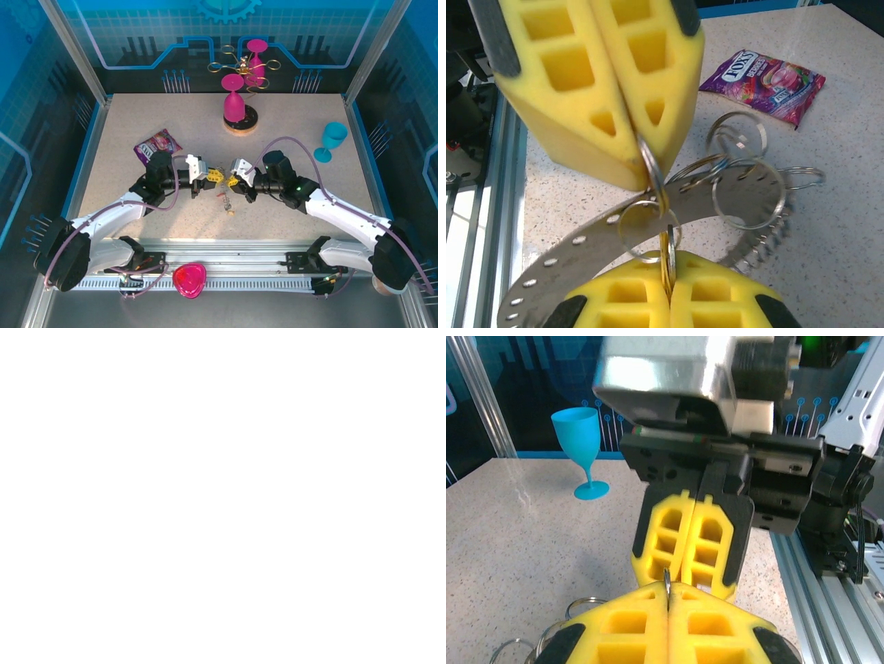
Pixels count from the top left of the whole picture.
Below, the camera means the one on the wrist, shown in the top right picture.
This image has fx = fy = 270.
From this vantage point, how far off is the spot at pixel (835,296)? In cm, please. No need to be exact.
Depth: 25 centimetres.
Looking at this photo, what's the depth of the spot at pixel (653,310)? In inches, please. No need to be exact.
Around 2 inches.
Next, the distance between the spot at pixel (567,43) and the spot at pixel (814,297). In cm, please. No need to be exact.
Roughly 29 centimetres in a straight line.
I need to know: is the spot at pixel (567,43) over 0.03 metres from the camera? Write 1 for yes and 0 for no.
1
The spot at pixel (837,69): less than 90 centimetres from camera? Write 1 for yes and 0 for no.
1
